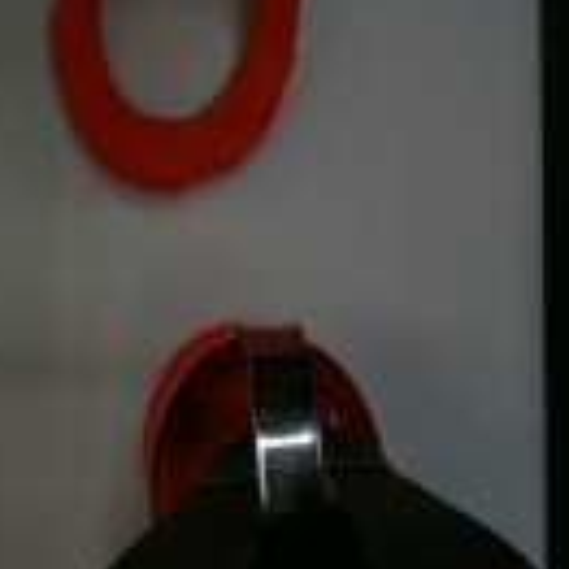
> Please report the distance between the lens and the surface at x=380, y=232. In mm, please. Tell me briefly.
The range from the camera to the surface at x=380, y=232 is 193 mm.
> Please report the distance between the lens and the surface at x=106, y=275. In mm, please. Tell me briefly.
The range from the camera to the surface at x=106, y=275 is 184 mm.
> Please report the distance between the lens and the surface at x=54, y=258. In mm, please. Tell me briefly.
The range from the camera to the surface at x=54, y=258 is 183 mm.
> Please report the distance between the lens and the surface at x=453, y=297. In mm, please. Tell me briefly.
The range from the camera to the surface at x=453, y=297 is 193 mm.
